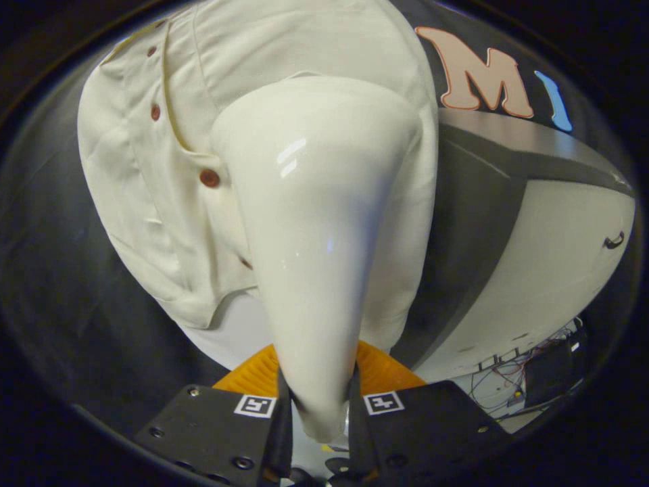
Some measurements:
Which object lies further away from the lens, the cream shirt at [140, 202] or the point at [152, 256]?
point at [152, 256]

the depth at the point at [207, 250]? [mm] Leave out the unit.
163

depth from camera for the point at [209, 332]
[mm] Leave out the unit.
237

Who's farther from the camera here, the point at [382, 318] or the point at [165, 265]?
point at [165, 265]

checking depth order, the point at [243, 325] or the point at [154, 197] nearer the camera?
point at [154, 197]

Please estimate how far the cream shirt at [140, 202] lies from the point at [165, 265]. [mm] Leave out the unit.
79

Give me the direct distance from the point at [152, 256] to the point at [154, 197]. [mm] Leave out the unit.
83

